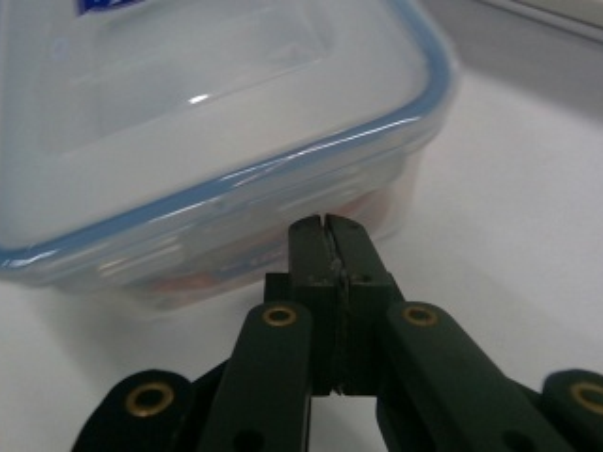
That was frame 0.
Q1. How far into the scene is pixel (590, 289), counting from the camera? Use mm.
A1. 134mm, roughly.

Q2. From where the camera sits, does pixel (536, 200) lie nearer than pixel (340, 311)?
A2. No

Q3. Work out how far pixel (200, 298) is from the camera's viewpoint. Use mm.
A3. I'd estimate 153mm.

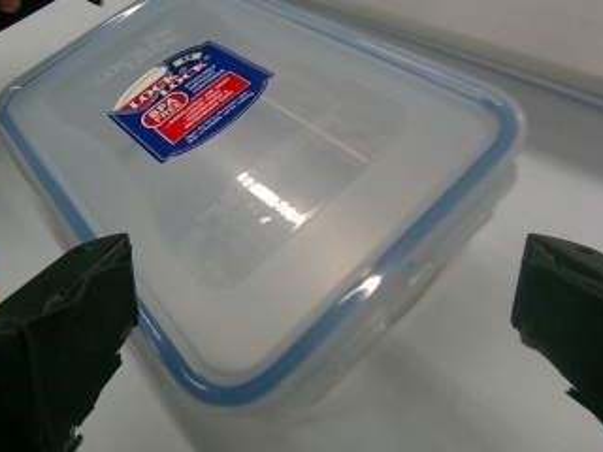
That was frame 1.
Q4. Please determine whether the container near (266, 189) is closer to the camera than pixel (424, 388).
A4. Yes

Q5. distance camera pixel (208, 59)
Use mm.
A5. It's roughly 159mm from the lens.

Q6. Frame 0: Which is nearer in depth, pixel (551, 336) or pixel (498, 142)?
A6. The closer one is pixel (551, 336).

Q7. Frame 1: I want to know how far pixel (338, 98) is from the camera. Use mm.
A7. That's 137mm.

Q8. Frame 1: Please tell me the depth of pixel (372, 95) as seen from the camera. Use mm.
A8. 136mm from the camera.

